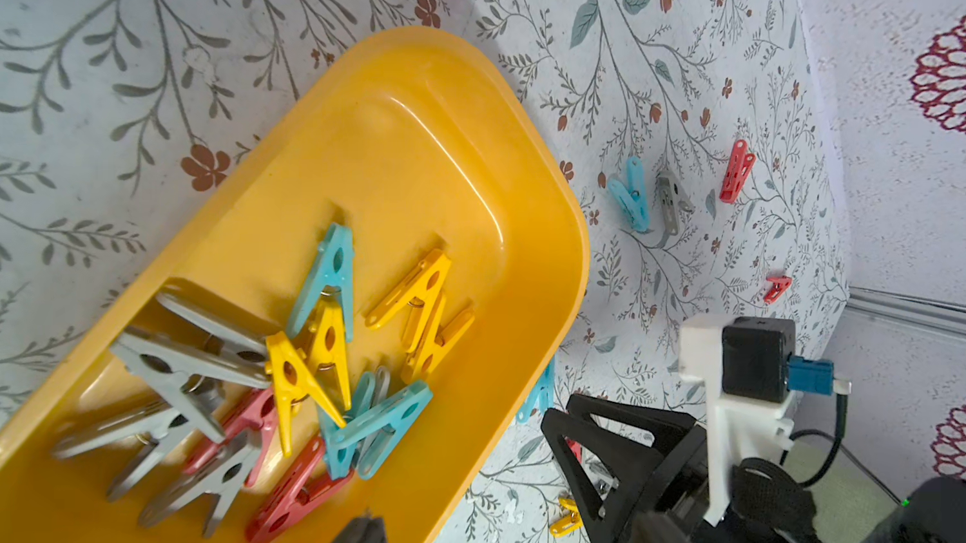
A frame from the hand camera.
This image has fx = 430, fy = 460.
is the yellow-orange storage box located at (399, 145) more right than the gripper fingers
no
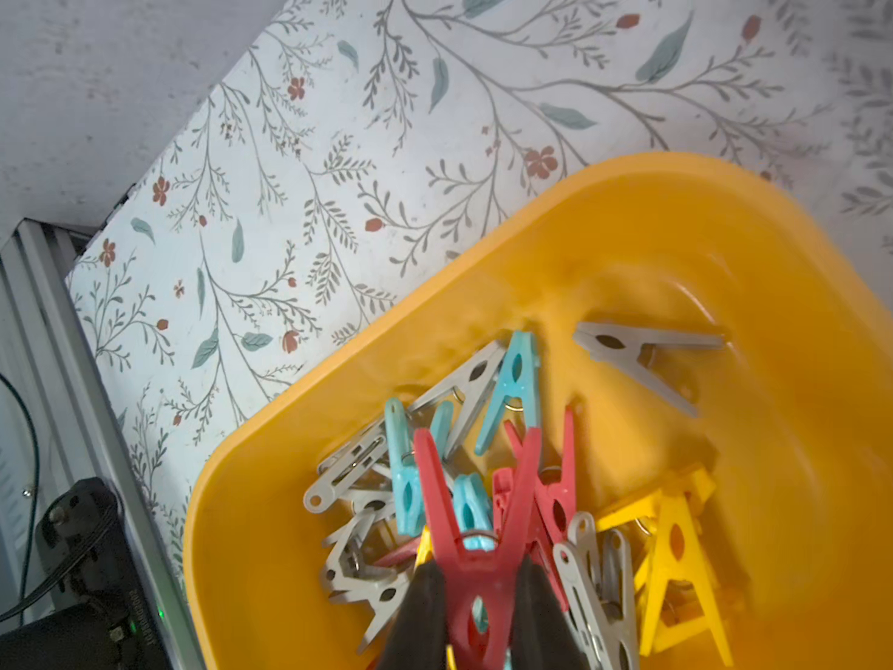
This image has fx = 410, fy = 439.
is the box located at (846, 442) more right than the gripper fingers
yes
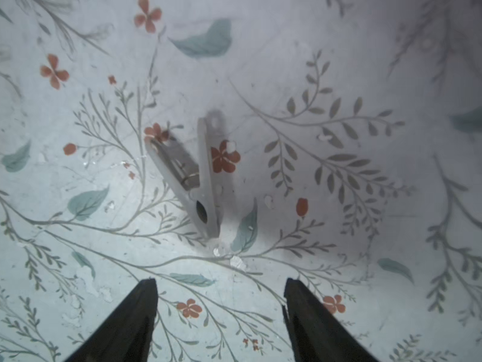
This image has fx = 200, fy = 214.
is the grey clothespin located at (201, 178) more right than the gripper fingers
no
